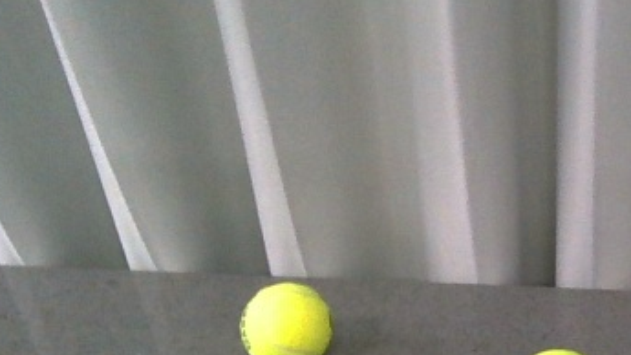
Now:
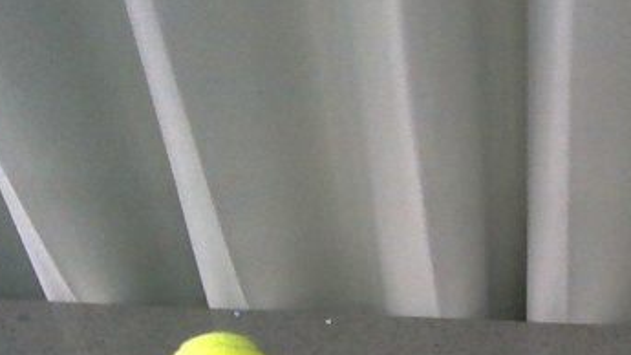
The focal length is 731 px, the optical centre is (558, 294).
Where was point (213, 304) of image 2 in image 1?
[275, 272]
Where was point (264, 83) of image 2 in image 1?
[329, 70]
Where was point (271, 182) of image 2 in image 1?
[331, 159]
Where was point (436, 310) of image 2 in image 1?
[474, 277]
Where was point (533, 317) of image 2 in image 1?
[561, 283]
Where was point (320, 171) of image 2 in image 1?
[374, 150]
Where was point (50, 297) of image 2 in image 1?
[133, 266]
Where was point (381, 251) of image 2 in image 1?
[426, 223]
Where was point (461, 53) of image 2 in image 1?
[501, 42]
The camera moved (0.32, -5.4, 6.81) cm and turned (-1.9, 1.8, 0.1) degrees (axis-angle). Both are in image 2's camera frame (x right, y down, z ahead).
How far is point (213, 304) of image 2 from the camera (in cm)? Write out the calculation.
In image 1: (275, 272)
Lens distortion: small
With the camera's turn undone = (275, 272) rotated by (1.9, -1.8, -0.1) degrees = (248, 248)
Parallax in y = 248 - 304 = -56 px
Pixels from centre = 248 - 294 = -46 px
Depth = (focal length × move down - pixels from centre × move ahead) / parallax = (731 × (-5.4) - (-46) × 6.81) / (-56) = (-3947.4 - (-313.26)) / (-56) = -3634.14 / (-56) = 64.9 cm
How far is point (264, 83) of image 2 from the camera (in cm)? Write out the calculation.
In image 1: (329, 70)
Lens distortion: small
With the camera's turn undone = (329, 70) rotated by (1.9, -1.8, -0.1) degrees = (300, 41)
Parallax in y = 41 - 83 = -42 px
Pixels from centre = 41 - 294 = -253 px
Depth = (focal length × move down - pixels from centre × move ahead) / parallax = (731 × (-5.4) - (-253) × 6.81) / (-42) = (-3947.4 - (-1722.93)) / (-42) = -2224.47 / (-42) = 53.0 cm
